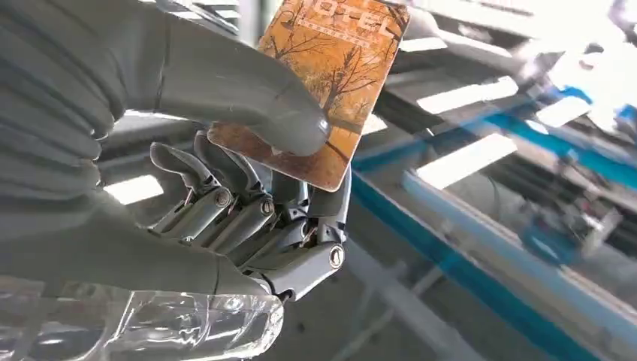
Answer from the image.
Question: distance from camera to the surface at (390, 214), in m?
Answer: 2.31

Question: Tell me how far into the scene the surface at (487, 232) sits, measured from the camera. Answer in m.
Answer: 2.09

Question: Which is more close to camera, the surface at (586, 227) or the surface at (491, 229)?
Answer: surface at (586, 227)

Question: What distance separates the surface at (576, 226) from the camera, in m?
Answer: 1.70

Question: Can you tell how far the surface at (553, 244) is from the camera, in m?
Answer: 1.75

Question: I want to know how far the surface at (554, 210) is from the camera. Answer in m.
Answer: 1.85

